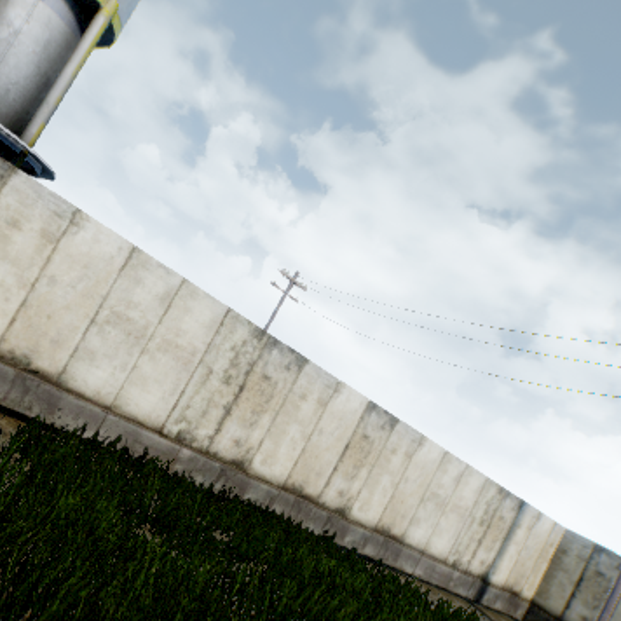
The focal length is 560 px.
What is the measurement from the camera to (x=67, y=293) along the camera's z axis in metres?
9.43

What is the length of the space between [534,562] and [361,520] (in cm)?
919

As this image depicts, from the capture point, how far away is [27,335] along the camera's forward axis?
912cm

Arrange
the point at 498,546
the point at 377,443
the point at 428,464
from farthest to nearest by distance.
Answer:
the point at 498,546
the point at 428,464
the point at 377,443

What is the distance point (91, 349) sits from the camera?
9865 mm

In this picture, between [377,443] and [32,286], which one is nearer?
[32,286]

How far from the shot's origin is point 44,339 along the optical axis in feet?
30.6

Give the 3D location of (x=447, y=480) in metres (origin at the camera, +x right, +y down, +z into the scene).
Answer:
(3.87, 5.02, 16.93)

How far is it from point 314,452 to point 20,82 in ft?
39.6

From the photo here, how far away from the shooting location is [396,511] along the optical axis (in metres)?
15.8

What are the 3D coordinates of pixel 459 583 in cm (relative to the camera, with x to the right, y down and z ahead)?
(456, 865, 1820)

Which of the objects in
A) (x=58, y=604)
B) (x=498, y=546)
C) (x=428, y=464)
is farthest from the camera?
(x=498, y=546)

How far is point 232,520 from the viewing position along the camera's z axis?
9.78 meters

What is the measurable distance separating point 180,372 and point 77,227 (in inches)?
138

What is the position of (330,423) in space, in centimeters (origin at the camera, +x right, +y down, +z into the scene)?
(40, 278, 1377)

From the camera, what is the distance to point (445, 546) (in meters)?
17.5

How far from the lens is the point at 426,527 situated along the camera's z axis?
1675 centimetres

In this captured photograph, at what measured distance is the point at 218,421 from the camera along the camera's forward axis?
11812 millimetres

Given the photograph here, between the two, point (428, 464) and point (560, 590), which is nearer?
point (428, 464)

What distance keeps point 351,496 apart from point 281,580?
7.24 meters

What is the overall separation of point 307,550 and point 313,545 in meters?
1.73

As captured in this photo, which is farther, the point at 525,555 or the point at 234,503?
the point at 525,555

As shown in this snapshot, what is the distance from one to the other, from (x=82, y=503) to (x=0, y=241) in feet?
15.5
